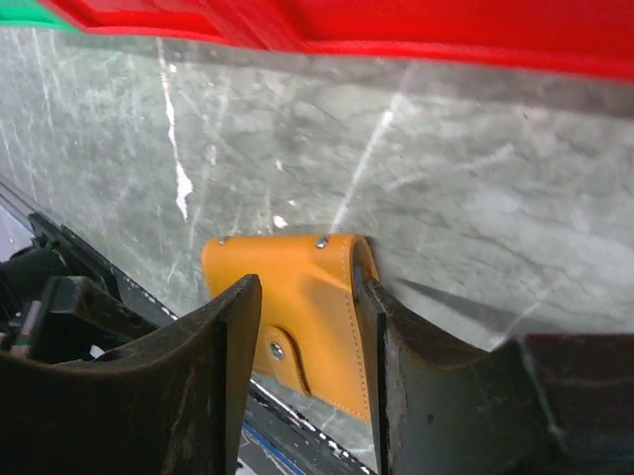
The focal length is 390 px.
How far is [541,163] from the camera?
0.353 ft

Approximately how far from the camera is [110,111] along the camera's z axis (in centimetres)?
25.8

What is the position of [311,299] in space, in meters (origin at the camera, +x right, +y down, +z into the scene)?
(-0.006, 0.028, 0.167)

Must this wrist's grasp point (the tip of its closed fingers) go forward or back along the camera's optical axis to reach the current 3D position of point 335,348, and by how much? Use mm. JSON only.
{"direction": "forward", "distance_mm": 20}

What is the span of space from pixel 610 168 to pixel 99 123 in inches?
11.78

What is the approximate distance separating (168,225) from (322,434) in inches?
6.69

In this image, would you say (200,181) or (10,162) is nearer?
(200,181)

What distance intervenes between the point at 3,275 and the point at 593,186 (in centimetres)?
48.4

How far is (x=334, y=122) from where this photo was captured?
0.481ft

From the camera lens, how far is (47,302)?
188 millimetres

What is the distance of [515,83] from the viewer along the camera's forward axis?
104 millimetres

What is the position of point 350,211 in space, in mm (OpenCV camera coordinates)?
(10, -10, 159)

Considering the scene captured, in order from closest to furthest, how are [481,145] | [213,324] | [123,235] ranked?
[213,324] < [481,145] < [123,235]

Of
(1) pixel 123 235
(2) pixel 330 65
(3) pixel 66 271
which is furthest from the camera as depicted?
(3) pixel 66 271

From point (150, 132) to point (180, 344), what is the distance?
19.1 centimetres

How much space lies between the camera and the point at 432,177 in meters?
0.130

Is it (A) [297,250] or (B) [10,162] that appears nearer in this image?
(A) [297,250]

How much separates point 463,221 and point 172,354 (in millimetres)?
97

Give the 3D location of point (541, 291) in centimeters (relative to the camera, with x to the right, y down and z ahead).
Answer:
(6.8, 1.8, 12.1)

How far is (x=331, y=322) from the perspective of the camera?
165 mm

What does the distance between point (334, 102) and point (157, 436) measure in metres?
0.120

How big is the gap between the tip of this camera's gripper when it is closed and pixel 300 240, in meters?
0.025

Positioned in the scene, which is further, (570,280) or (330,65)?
(330,65)

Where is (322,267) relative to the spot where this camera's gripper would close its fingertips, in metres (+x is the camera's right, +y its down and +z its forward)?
(0.002, -0.004, 0.008)

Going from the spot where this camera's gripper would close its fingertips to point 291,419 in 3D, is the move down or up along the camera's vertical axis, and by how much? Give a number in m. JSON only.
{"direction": "down", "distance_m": 0.106}

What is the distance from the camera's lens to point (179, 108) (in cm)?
20.7

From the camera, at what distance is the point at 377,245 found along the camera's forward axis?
15.6 centimetres
